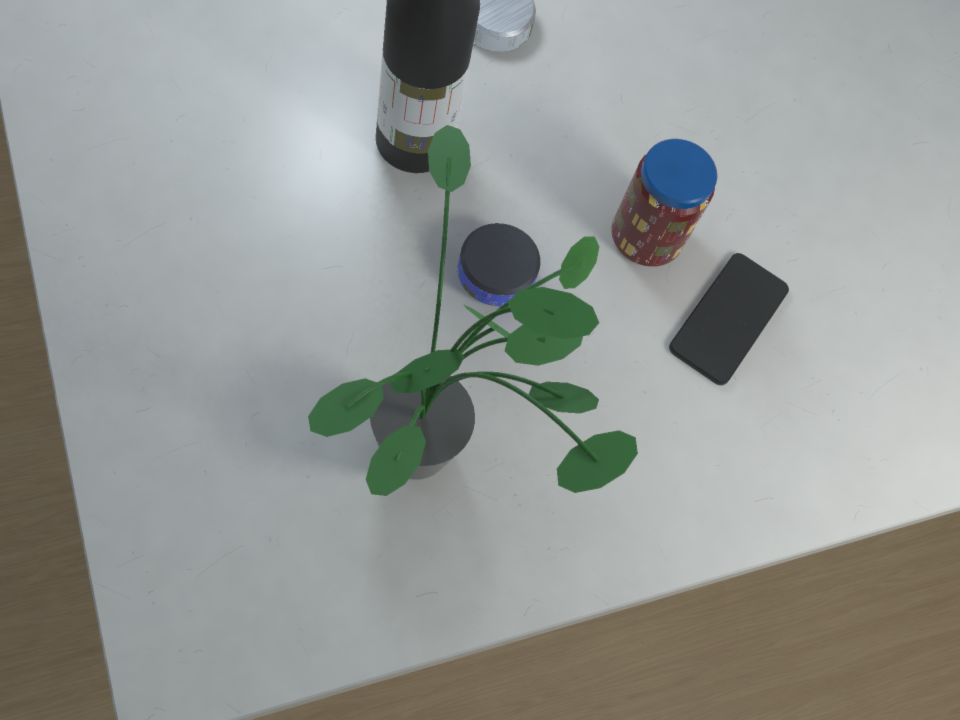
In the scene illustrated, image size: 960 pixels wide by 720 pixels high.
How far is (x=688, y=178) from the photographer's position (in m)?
1.192

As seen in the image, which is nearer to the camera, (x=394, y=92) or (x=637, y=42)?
(x=394, y=92)

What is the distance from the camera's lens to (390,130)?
49.57 inches

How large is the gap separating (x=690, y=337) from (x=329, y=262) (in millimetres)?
390

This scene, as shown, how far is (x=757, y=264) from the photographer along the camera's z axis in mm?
1314

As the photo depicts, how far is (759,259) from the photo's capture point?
1327mm

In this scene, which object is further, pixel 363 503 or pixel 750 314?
pixel 750 314

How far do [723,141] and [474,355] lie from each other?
1.338 feet

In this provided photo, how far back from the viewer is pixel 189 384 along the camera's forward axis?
1.186 metres

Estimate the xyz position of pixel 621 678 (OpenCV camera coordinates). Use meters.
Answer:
(0.206, 0.464, 1.737)

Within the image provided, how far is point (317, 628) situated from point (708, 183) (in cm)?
57.6

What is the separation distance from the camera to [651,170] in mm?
1191

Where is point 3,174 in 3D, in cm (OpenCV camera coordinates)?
(-77.1, -30.0, 193.0)

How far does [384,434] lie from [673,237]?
377 millimetres

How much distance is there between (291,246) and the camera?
1.260 m

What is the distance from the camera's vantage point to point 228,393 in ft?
3.894
